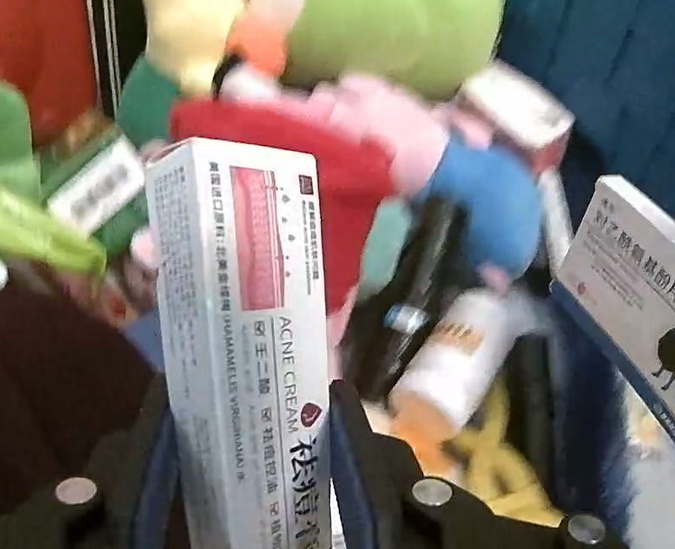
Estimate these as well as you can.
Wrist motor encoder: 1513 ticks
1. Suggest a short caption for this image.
Gripper holding a boxed cream above colourful clutter
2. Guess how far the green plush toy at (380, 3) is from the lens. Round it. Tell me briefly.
The green plush toy at (380, 3) has a depth from the camera of 33 centimeters.
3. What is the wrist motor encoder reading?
1513 ticks
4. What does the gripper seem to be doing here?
It seems to be picking a white box out of a pile of mixed items.
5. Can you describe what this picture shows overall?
A gripper holds a tall white box with Chinese text and the English words ACNE CREAM up close to the camera. Behind it is a blurry jumble of colourful soft-looking items, packages and a white bottle with an orange cap. Another white and blue box with Chinese writing is at the right edge.
